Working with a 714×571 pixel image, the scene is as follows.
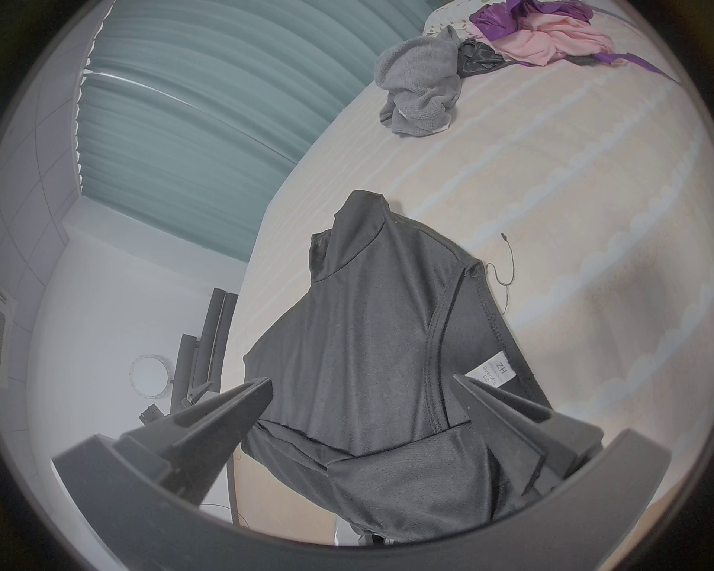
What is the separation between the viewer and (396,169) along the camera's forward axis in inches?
10.62

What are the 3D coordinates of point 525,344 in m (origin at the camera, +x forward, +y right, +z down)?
(0.103, 0.116, 0.040)

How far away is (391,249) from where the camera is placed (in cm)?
21.0

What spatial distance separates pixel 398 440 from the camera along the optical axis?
135 mm

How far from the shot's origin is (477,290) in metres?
0.14

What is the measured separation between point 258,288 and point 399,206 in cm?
61.2

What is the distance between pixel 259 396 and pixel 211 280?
108.05 inches

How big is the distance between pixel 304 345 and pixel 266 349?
17.6cm

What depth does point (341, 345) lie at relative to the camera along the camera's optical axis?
0.741 ft

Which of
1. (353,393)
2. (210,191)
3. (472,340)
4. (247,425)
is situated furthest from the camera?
(210,191)

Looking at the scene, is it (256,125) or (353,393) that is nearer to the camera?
(353,393)

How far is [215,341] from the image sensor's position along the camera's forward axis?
179.9 centimetres

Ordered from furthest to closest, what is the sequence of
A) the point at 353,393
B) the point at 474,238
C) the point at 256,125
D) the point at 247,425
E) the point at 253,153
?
the point at 253,153 > the point at 256,125 > the point at 353,393 > the point at 474,238 > the point at 247,425

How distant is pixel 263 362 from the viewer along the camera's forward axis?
398mm

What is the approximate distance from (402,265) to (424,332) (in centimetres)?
7.0

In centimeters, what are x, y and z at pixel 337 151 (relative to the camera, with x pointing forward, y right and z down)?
(54.0, -6.2, -43.2)

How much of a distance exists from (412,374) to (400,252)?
115 mm

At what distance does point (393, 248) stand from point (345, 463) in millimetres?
235

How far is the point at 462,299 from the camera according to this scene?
0.14m

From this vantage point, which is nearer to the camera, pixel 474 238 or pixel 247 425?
pixel 247 425

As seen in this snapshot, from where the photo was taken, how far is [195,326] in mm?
1815

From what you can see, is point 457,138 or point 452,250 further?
point 457,138

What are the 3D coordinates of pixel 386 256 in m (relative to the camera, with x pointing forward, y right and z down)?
(0.215, 0.033, -0.033)
